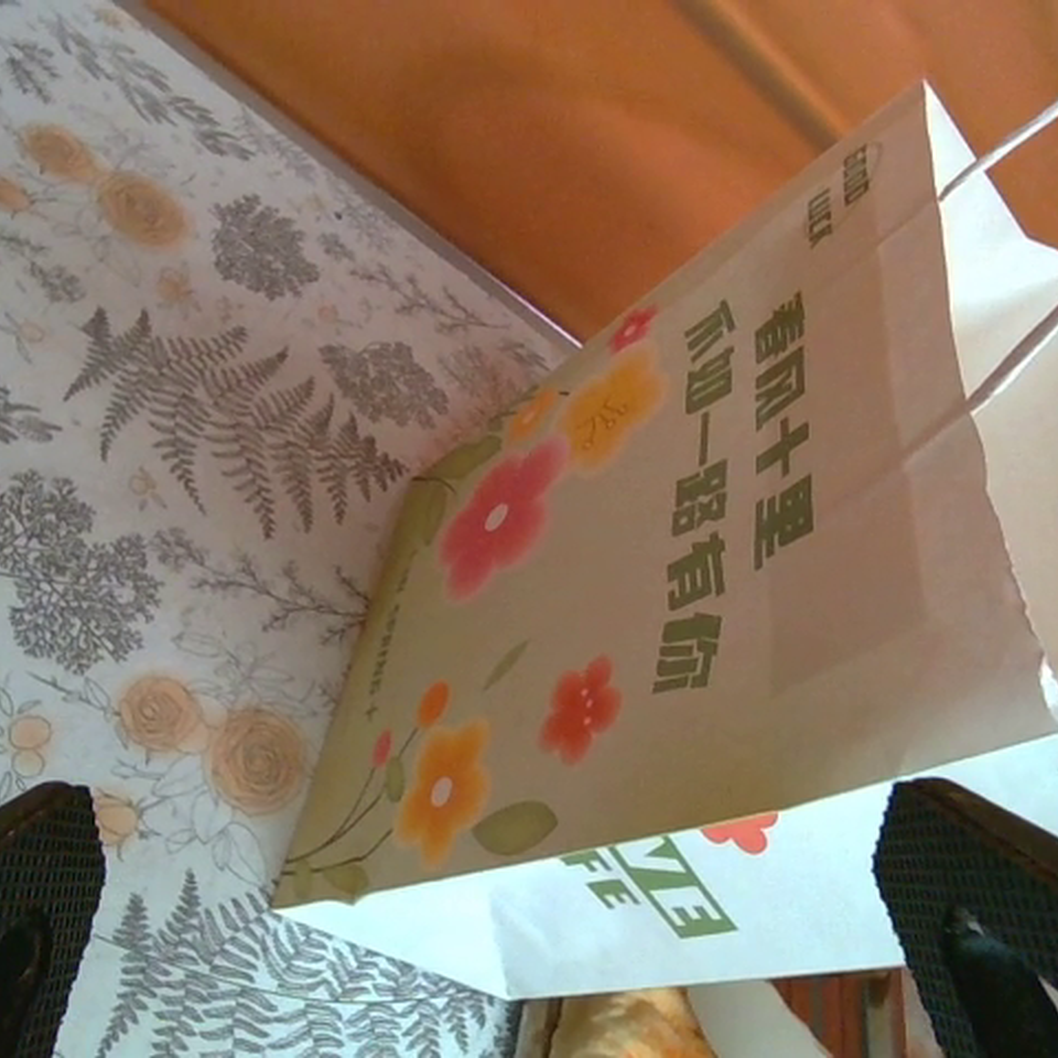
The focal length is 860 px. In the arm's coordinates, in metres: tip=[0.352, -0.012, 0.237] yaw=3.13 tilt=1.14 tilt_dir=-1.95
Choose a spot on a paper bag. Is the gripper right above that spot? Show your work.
Paper bag: at (741, 578)
Spot straight below the gripper: (18, 961)
Error right in the image ≈ 0.089 m
Error up in the image ≈ 0.069 m
Image right, in the arm's axes = (cos(yaw), sin(yaw)) = (cos(3.13), sin(3.13)) = (-1.000, 0.012)
Image up, in the arm's axes = (-sin(yaw), cos(yaw)) = (-0.012, -1.000)
Move = error right × image right + error up × image up = 0.089 × (-1.000, 0.012) + 0.069 × (-0.012, -1.000) = (-0.090, -0.068) m
Target = tip + move = (0.352, -0.012) + (-0.090, -0.068) = (0.262, -0.080) m
Distance to move = √((-0.090)² + (-0.068)²) = 0.113 m
Lined up (within 0.02 m)? 0.113 ≥ 0.02, so no
